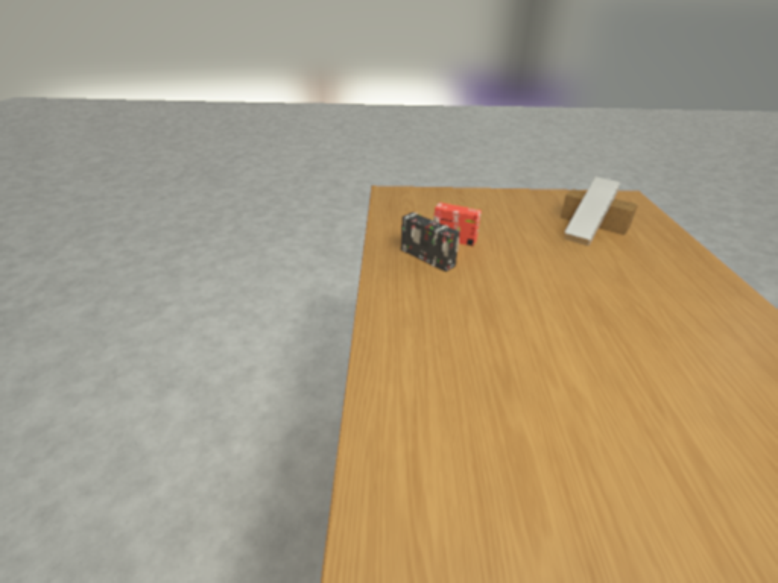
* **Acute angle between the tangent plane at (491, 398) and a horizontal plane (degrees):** 0
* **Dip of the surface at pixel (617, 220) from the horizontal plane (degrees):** 90
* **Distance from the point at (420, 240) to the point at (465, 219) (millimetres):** 95
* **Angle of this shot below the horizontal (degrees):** 34
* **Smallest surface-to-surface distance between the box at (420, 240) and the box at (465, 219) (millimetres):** 47
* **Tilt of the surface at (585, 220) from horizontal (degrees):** 30
